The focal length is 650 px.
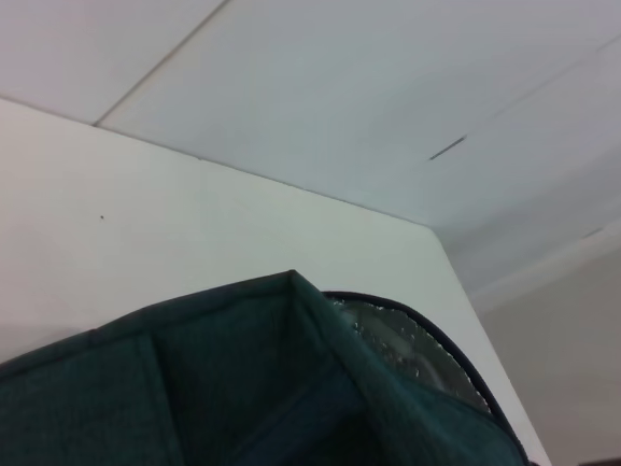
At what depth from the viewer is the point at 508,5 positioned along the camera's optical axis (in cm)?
50.8

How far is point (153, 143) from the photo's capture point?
519 millimetres

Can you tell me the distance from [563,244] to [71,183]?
41.37 inches

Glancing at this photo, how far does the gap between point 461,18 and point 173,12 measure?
224mm

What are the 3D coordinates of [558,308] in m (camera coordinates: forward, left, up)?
(1.549, -0.576, -0.176)

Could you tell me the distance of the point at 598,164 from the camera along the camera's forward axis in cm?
90.8

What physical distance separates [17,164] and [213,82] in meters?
0.147

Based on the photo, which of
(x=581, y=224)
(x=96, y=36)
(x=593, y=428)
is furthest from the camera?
(x=593, y=428)

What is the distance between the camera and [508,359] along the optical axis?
160.0 cm

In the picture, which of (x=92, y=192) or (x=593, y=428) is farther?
(x=593, y=428)

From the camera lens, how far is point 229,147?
563 mm

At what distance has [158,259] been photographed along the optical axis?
45.6 cm

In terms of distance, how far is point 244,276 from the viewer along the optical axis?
531 millimetres

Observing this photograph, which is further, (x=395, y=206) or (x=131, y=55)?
(x=395, y=206)

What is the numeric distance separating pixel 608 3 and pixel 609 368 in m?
1.147

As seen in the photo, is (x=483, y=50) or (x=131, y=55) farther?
(x=483, y=50)

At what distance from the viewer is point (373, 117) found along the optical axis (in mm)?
597

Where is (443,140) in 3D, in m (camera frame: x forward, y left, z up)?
(0.686, -0.138, 0.096)

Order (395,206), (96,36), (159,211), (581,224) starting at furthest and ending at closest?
1. (581,224)
2. (395,206)
3. (159,211)
4. (96,36)

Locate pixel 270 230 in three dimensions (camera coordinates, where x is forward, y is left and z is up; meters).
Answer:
(0.597, 0.036, 0.002)

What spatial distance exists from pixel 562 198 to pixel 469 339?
0.977ft

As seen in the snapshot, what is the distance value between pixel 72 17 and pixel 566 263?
1265 millimetres

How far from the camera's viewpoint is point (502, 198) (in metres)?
0.912
